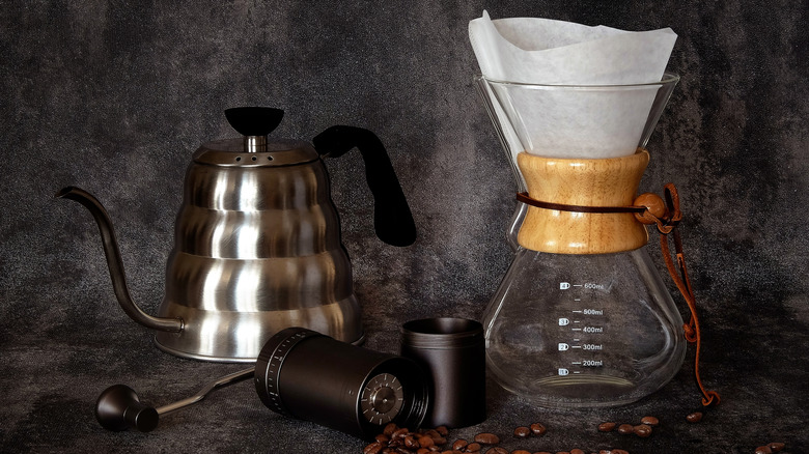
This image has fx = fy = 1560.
depth of the stainless steel kettle located at (259, 240)

About 110.4 cm.

Find the true width of the stainless steel kettle located at (259, 240).

I'd say 21.3 cm.

